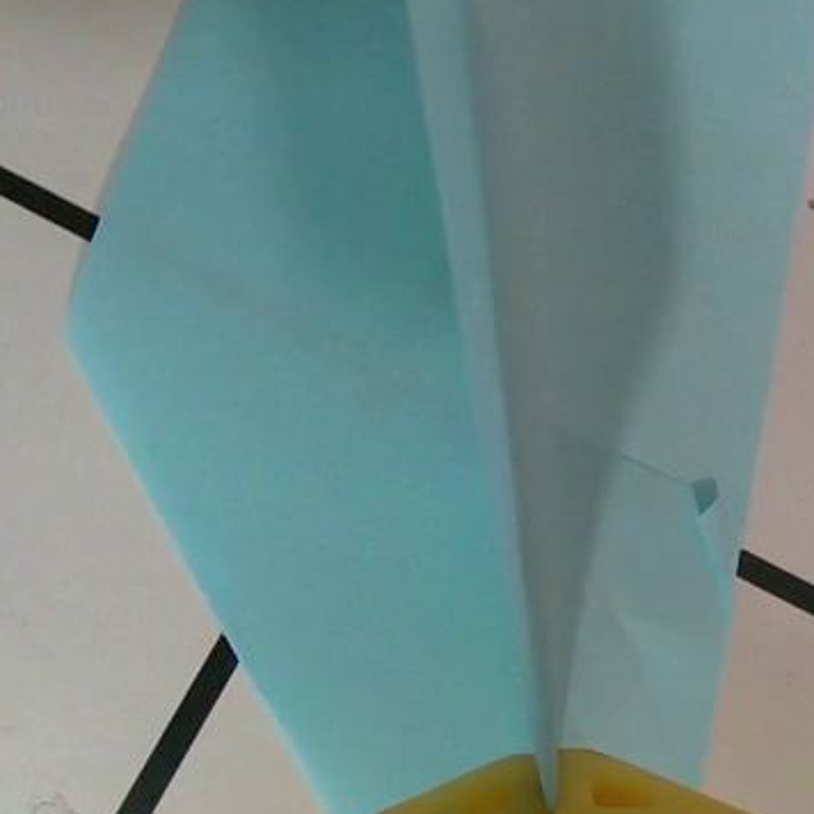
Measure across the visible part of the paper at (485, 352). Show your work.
Actual size ≈ 9.9 cm
Opposite edges: (79, 287), (761, 397)
Apparent size = √((761 - 79)² + (397 - 287)²) = 691 px
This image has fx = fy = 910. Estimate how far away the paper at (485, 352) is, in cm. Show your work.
Depth = focal length · actual size / apparent size = 910 · 9.9 / 691 = 13.0 cm
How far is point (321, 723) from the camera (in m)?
0.12
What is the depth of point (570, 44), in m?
0.14
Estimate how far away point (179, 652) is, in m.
0.12
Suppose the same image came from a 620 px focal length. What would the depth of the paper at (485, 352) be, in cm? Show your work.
Depth = focal length · actual size / apparent size = 620 · 9.9 / 691 = 8.9 cm
